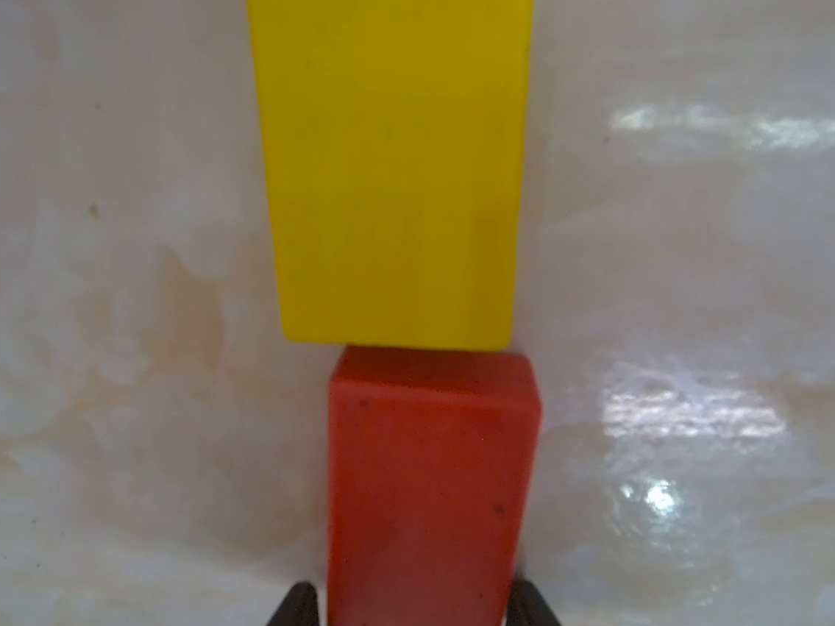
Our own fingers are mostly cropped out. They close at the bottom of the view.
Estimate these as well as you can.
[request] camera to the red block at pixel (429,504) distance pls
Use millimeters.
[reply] Around 74 millimetres.
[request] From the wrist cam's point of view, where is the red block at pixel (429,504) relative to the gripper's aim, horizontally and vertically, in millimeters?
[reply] 2 millimetres right, then 33 millimetres up.
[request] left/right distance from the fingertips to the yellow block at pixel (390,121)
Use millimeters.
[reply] 3 millimetres left.
